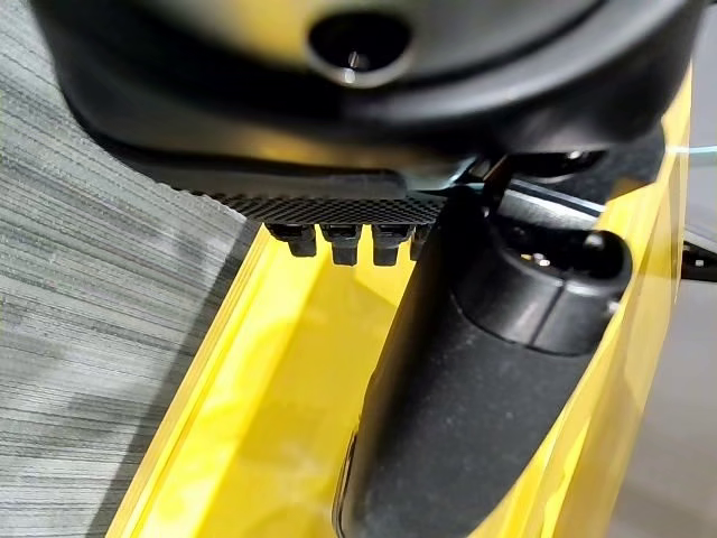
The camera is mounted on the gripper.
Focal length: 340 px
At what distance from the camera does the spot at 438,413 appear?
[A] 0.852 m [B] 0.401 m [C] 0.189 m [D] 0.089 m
[D] 0.089 m
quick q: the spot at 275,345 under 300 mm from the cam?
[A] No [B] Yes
[A] No
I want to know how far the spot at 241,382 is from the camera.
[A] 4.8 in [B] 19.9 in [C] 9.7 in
[B] 19.9 in
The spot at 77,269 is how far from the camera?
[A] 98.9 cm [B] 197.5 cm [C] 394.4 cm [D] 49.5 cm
[D] 49.5 cm
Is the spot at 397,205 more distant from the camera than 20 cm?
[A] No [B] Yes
[A] No
